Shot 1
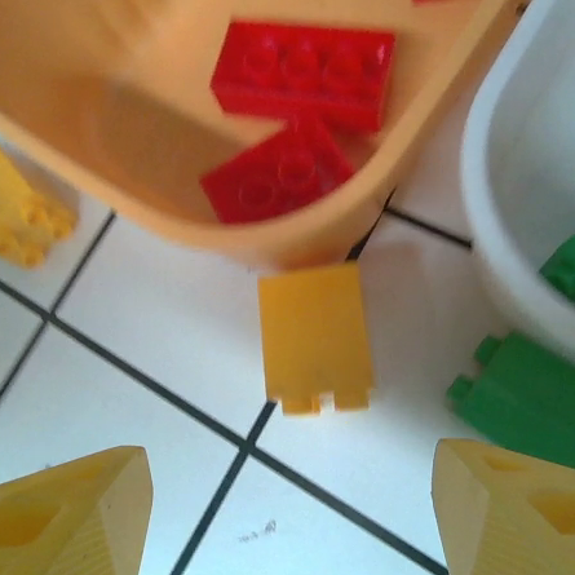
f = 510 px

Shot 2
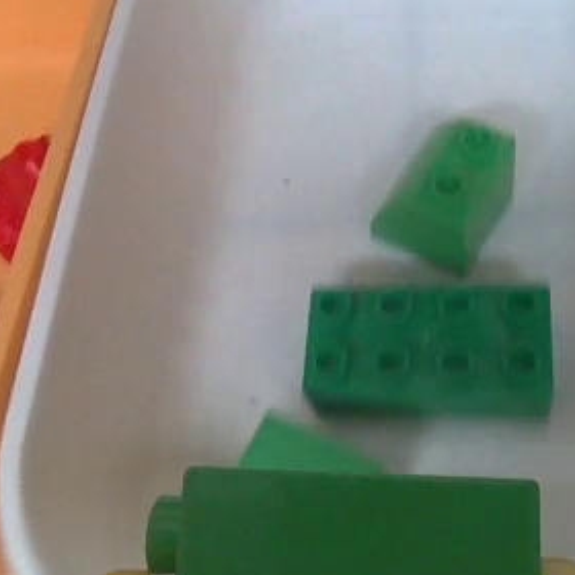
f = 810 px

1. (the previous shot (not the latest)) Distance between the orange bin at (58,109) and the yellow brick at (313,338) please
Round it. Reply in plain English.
Approximately 14 cm.
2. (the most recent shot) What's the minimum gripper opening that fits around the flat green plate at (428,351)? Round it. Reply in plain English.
It measures about 3 cm.
